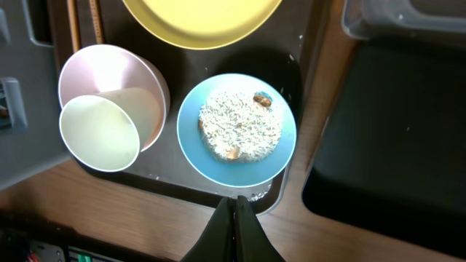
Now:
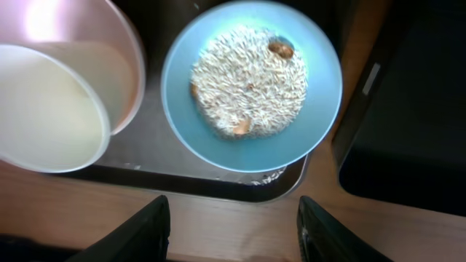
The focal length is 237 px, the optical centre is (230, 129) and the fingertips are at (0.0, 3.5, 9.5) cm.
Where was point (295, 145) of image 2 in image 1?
[268, 170]
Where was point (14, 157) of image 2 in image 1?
[80, 160]
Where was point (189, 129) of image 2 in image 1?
[195, 152]
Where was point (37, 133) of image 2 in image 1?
[96, 145]
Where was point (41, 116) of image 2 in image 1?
[100, 134]
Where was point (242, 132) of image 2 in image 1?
[233, 157]
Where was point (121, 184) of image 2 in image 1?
[144, 189]
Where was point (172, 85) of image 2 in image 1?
[184, 121]
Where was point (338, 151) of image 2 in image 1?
[305, 177]
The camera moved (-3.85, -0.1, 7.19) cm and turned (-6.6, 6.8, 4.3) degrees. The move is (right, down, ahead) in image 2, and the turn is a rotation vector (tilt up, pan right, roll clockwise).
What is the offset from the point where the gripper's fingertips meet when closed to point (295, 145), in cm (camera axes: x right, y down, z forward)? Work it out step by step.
Match in image 1: (268, 170)
Lens distortion: small
With the camera's turn undone = (268, 170) rotated by (6.6, -6.8, -4.3) degrees = (241, 140)
Shift in x = 241 - 295 = -54 px
Pixels from centre = 241 - 230 = 11 px
Depth = (focal length · move right - pixels from centre · move ahead) / shift = (237 · (-3.85) - 11 · 7.19) / (-54) = (-912.45 - 79.09) / (-54) = -991.54 / (-54) = 18.4 cm
Right of the camera = (x - centre x) · depth / focal length = (295 - 230) · 18.4 / 237 = 5.0 cm
Down from the camera = (y - centre y) · depth / focal length = (145 - 129) · 18.4 / 237 = 1.2 cm
From the fingertips = (right, down, depth) - fingertips = (5.0, 1.2, 18.4) - (0.0, 3.5, 9.5) = (5.0, -2.3, 8.9) cm
Would the fingertips close on that exact spot? no
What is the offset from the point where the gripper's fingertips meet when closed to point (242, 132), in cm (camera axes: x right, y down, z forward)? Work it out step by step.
Match in image 1: (233, 157)
Lens distortion: small
With the camera's turn undone = (233, 157) rotated by (6.6, -6.8, -4.3) degrees = (206, 130)
Shift in x = 206 - 242 = -36 px
Pixels from centre = 206 - 230 = -24 px
Depth = (focal length · move right - pixels from centre · move ahead) / shift = (237 · (-3.85) - (-24) · 7.19) / (-36) = (-912.45 - (-172.56)) / (-36) = -739.89 / (-36) = 20.6 cm
Right of the camera = (x - centre x) · depth / focal length = (242 - 230) · 20.6 / 237 = 1.0 cm
Down from the camera = (y - centre y) · depth / focal length = (132 - 129) · 20.6 / 237 = 0.3 cm
From the fingertips = (right, down, depth) - fingertips = (1.0, 0.3, 20.6) - (0.0, 3.5, 9.5) = (1.0, -3.2, 11.1) cm
Would the fingertips close on that exact spot? no
